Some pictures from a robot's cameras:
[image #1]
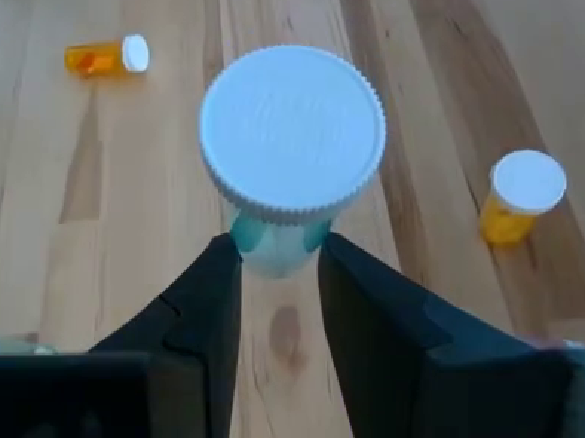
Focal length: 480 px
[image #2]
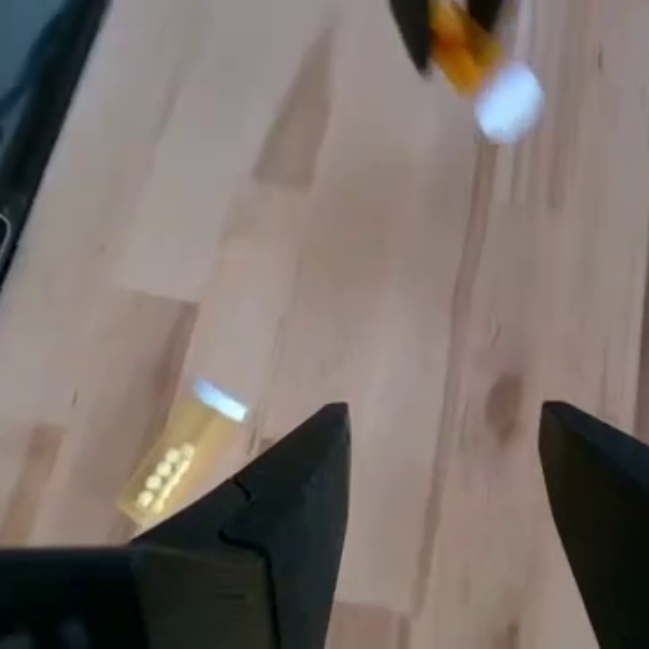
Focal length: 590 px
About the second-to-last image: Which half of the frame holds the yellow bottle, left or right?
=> right
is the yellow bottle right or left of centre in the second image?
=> left
